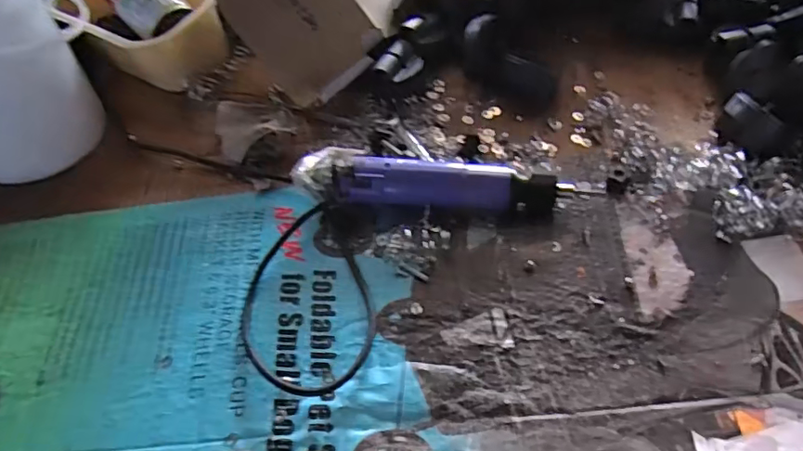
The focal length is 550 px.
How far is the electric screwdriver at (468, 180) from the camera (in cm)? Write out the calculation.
Opposite edges: (297, 161), (605, 194)
True size parallel to the image plane ≈ 28.7 cm
Size in the image = sqrt((605 - 297)^2 + (194 - 161)^2) = 310 px
Distance = focal length * true size / size in the image = 550 * 28.7 / 310 = 50.9 cm
